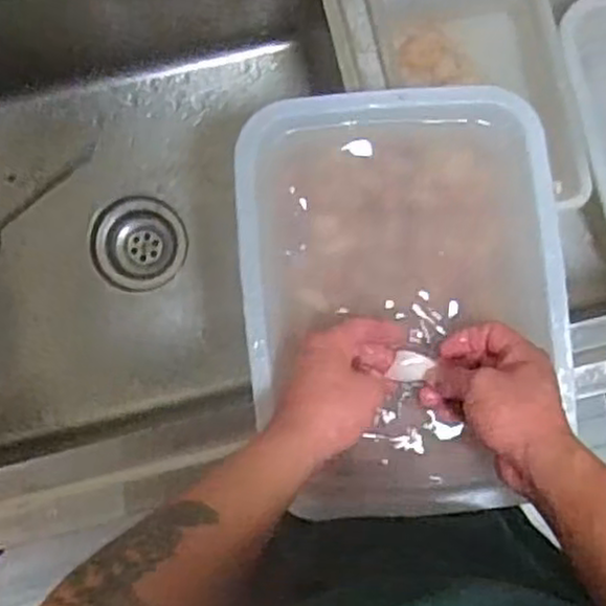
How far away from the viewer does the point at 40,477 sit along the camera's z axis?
0.69m

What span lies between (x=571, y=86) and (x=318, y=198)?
391 millimetres

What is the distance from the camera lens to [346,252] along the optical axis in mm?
662

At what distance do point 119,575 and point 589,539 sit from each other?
0.27 meters

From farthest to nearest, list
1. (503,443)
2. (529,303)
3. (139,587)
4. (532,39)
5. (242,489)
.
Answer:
(532,39), (529,303), (503,443), (242,489), (139,587)

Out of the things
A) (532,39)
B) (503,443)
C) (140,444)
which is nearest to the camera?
(503,443)

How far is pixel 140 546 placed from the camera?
0.42 m

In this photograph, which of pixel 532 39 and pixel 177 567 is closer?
pixel 177 567

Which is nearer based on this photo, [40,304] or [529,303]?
[529,303]

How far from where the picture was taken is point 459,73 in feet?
3.09

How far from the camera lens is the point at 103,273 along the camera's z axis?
0.96 m

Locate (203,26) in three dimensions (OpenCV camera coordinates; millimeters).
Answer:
(-118, -327, 924)

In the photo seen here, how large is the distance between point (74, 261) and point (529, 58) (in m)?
0.59

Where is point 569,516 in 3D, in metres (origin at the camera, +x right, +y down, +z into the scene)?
(0.166, 0.133, 0.480)

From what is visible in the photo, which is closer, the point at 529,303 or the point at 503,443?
the point at 503,443

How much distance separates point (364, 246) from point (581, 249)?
41.6 centimetres

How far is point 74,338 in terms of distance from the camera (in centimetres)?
94.6

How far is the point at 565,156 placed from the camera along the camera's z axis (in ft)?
2.88

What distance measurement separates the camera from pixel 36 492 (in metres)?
0.69

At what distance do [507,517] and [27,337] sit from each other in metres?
0.62

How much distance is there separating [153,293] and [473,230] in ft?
1.44

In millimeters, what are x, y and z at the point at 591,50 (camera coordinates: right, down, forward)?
(351, -306, 933)

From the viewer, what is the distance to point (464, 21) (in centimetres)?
91.8
